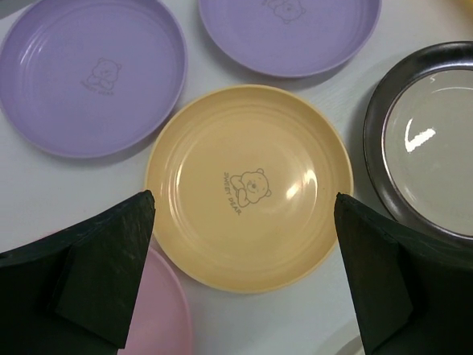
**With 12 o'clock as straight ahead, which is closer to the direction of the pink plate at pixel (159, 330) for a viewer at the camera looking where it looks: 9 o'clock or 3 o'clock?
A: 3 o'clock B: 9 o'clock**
B: 9 o'clock

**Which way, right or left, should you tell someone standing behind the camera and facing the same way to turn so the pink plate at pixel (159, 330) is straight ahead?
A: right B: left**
B: left

